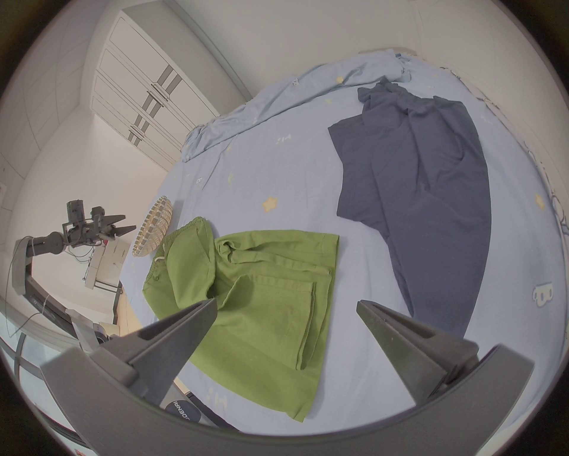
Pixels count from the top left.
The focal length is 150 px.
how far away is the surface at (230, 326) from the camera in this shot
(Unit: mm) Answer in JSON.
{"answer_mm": 215}
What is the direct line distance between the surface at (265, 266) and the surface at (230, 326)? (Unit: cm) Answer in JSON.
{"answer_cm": 11.5}
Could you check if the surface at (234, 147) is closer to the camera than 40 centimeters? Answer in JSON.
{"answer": false}
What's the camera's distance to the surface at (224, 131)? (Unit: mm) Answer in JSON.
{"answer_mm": 686}
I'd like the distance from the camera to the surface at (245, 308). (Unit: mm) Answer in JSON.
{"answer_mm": 213}
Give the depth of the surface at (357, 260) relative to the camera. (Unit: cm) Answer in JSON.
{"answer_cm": 19.1}
